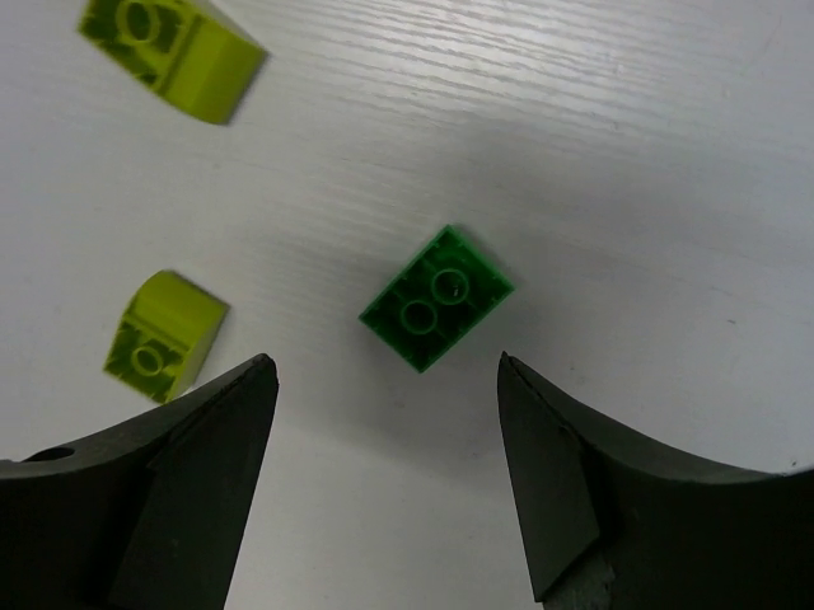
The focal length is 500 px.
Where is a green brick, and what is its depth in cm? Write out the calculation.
Position in the image: (450, 286)
Edge pixels: (391, 346), (482, 255)
Size in the image = √((482 − 391)² + (346 − 255)²) = 129 px
Actual size ≈ 4.7 cm
Depth = focal length × actual size ÷ size in the image = 500 × 4.7 ÷ 129 = 18.2 cm
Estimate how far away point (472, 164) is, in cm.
17.7
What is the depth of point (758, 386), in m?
0.189
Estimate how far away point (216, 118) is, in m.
0.179
